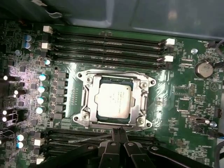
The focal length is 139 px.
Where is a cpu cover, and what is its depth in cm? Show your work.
Position in the image: (91, 91)
Opposite edges: (82, 98), (147, 101)
Apparent size = √((147 - 82)² + (101 - 98)²) = 65 px
Physical size ≈ 8.3 cm
Depth = focal length · physical size / apparent size = 139 · 8.3 / 65 = 17.7 cm
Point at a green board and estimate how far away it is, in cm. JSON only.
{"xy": [181, 87], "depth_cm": 18.2}
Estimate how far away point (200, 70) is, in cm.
17.7
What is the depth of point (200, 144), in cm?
18.4
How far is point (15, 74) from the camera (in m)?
0.177
